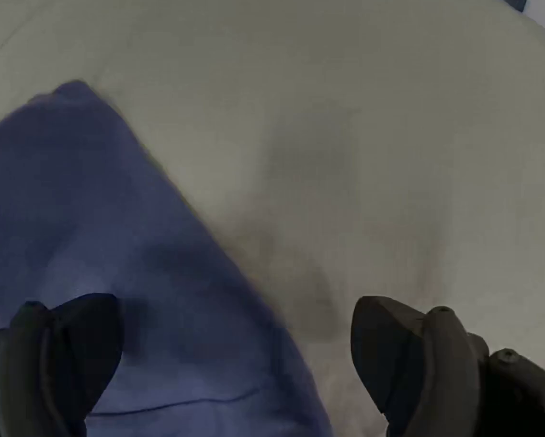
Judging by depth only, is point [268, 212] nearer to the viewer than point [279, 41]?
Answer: Yes.
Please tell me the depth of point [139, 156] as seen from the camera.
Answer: I'd say 13.7 cm.
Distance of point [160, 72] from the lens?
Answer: About 15.6 cm from the camera.
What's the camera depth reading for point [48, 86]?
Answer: It's roughly 14.5 cm from the lens.
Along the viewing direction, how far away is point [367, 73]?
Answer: 17.1 cm or so.
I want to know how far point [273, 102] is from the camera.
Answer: Depth: 15.3 cm.
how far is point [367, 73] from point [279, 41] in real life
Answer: roughly 7.0 cm
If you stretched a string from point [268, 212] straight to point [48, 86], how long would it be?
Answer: 19.9 cm
